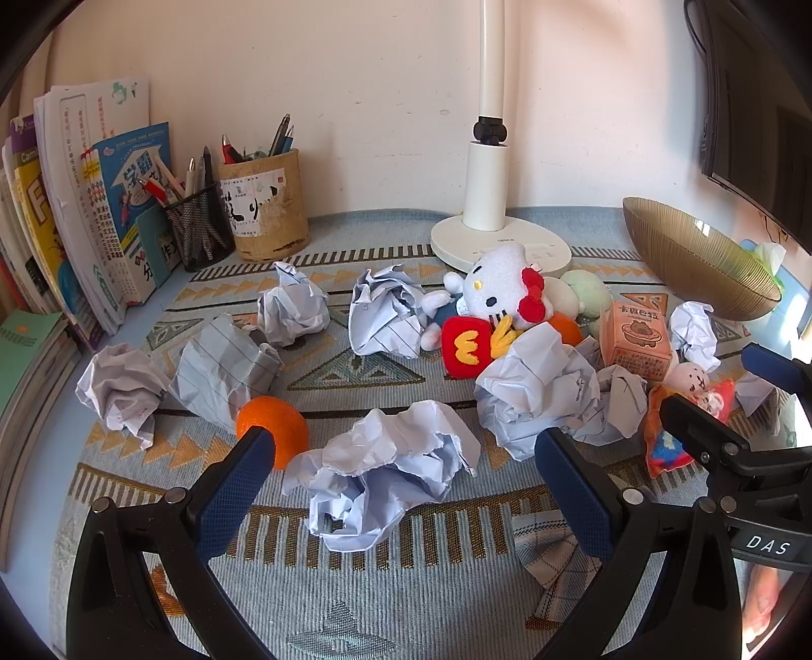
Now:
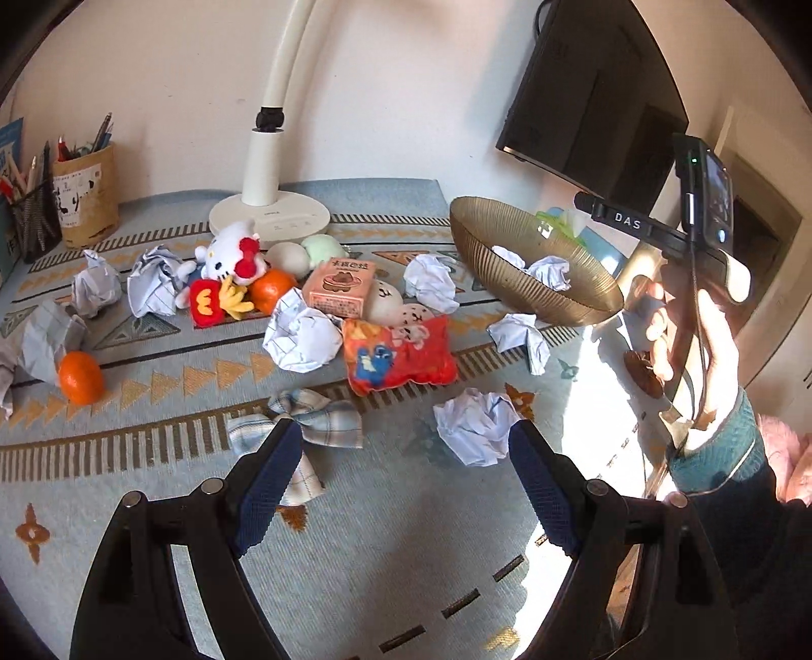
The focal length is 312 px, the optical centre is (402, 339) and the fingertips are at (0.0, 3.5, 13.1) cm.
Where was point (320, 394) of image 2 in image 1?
[619, 478]
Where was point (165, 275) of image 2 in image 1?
[403, 305]
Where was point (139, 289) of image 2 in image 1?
[365, 319]
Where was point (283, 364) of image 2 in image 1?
[579, 434]
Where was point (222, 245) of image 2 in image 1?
[493, 275]
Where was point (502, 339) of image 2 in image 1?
[751, 402]
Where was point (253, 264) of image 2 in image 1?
[541, 303]
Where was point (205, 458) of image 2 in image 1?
[472, 563]
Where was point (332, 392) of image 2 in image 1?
[626, 474]
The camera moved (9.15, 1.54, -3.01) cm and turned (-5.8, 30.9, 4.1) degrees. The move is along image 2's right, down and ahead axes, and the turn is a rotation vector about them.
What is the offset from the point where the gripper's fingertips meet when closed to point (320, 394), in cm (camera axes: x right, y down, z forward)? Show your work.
Match in image 1: (619, 478)
Lens distortion: too large to triangulate
Estimated depth ≈ 19.3 cm
Right of the camera ≈ -5.2 cm
Down from the camera ≈ 3.6 cm
Offset = (right, down, depth) - fingertips = (-5.2, 3.6, 19.3) - (0.0, 3.5, 13.1) = (-5.2, 0.1, 6.2) cm
Is that point where the fingertips would close? no
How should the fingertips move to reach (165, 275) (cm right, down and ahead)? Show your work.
Match in image 1: (403, 305)
Lens distortion: too large to triangulate
Estimated depth ≈ 19.5 cm
Right of the camera ≈ -19.1 cm
Down from the camera ≈ -5.1 cm
Offset = (right, down, depth) - fingertips = (-19.1, -5.1, 19.5) - (0.0, 3.5, 13.1) = (-19.1, -8.6, 6.4) cm
Is that point where the fingertips would close? no
